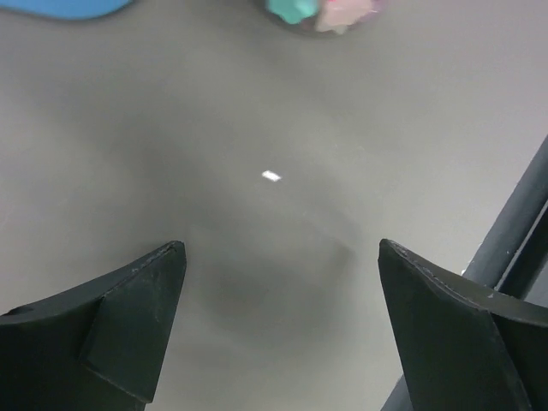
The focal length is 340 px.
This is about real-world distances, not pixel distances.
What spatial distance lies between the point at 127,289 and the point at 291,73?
0.121 meters

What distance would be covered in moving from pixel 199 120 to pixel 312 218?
2.81 inches

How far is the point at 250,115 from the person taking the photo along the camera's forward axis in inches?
6.23

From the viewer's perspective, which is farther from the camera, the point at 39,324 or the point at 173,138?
the point at 173,138

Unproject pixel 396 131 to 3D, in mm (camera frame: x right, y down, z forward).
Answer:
(62, -39, 173)

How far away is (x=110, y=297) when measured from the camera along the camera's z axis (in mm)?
86

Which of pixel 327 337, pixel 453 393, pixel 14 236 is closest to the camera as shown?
pixel 453 393

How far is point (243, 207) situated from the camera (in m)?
0.159

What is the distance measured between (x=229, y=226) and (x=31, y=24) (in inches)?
4.70

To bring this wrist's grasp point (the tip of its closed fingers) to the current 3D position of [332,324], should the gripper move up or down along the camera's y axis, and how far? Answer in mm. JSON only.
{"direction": "down", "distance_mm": 41}

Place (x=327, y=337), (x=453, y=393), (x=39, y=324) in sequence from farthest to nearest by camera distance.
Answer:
(x=327, y=337), (x=453, y=393), (x=39, y=324)

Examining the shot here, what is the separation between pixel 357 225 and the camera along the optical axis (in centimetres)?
17.1

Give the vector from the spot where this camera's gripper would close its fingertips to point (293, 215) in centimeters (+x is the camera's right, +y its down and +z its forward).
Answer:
(0.6, -1.5, 1.4)

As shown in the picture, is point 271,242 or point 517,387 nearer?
point 517,387

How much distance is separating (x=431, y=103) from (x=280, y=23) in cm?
8.9

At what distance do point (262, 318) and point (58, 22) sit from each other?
0.523 feet

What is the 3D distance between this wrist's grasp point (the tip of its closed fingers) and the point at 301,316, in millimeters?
41

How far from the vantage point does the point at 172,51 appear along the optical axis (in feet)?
0.493

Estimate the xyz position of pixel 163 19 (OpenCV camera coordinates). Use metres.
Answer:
(-0.052, -0.084, 0.149)

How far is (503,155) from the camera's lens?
187 mm

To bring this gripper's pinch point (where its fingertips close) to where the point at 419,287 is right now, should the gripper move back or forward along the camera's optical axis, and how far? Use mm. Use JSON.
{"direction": "back", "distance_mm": 45}

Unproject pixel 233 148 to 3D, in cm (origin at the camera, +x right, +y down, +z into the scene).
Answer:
(-2.1, -2.7, 15.7)

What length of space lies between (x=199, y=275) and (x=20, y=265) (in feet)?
0.246

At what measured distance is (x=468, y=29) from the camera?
0.180 metres

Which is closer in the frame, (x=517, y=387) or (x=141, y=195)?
(x=517, y=387)

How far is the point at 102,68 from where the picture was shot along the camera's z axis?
0.475 ft

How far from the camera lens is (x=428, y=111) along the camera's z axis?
0.177 metres
